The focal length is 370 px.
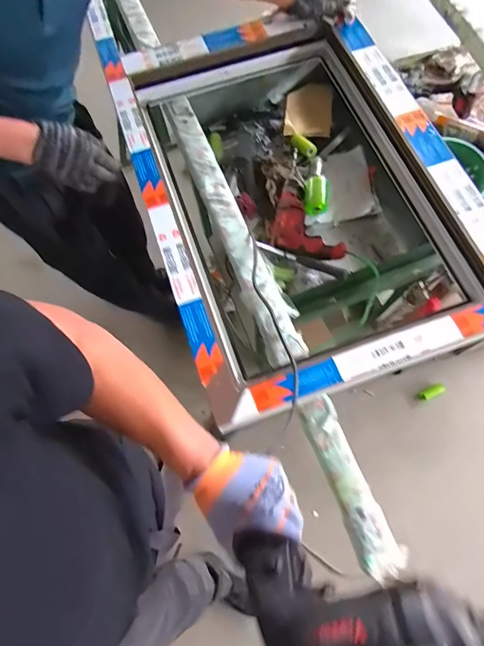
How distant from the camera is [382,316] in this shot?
4.167 ft

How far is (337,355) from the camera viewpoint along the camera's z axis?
641 millimetres

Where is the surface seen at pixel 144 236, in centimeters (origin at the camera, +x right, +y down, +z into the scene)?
(-36.4, -31.9, 141.7)

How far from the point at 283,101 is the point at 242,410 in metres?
0.962

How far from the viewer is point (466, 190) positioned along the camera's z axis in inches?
29.59

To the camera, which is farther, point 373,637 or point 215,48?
point 215,48

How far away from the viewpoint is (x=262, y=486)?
0.358 m

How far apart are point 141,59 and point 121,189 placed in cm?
32.0

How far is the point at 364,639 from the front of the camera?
246mm

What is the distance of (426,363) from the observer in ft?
5.081

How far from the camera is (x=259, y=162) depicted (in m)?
1.082

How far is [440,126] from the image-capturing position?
3.903 ft

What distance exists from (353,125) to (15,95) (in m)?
0.854

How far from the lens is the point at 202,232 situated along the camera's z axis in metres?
1.759

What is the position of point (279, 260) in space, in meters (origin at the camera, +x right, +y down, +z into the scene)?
(0.099, -0.164, 0.997)

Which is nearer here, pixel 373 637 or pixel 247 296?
pixel 373 637

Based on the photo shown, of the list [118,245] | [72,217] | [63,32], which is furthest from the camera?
[118,245]

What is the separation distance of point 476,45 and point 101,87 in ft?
3.264

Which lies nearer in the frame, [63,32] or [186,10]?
[63,32]

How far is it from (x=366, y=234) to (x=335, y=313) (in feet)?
1.871

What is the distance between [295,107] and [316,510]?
1385 millimetres

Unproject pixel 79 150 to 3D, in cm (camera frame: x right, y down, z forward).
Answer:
(-29.9, -31.4, 70.7)

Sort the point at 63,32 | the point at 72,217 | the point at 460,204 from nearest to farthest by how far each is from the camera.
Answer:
1. the point at 63,32
2. the point at 460,204
3. the point at 72,217
